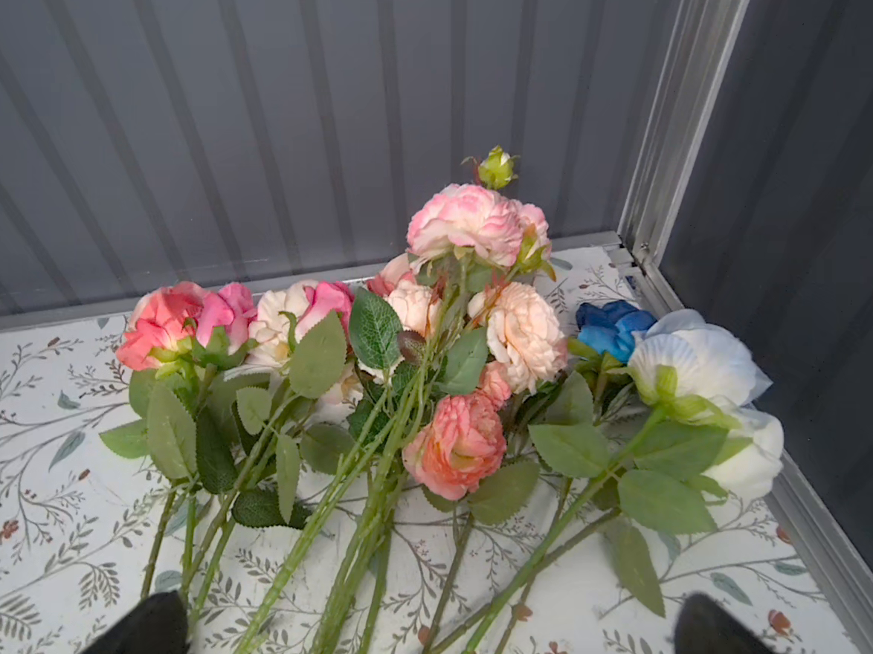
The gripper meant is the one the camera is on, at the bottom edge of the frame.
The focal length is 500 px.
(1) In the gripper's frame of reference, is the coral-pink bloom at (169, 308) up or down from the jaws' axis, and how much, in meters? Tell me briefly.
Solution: The gripper should go 0.069 meters down.
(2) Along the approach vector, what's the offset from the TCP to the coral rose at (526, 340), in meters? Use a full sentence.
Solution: Measured along the approach axis, the fingertips are short of the coral rose at (526, 340) by 0.217 meters.
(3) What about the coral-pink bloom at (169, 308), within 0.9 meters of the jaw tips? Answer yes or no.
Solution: yes
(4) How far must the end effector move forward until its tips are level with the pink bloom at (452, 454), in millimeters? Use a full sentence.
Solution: The gripper's remaining advance to be level with the pink bloom at (452, 454) is 183 millimeters.
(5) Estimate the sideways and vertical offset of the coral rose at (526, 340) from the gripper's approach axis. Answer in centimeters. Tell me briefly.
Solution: Go 5.6 centimeters to the right and 5.2 centimeters down.
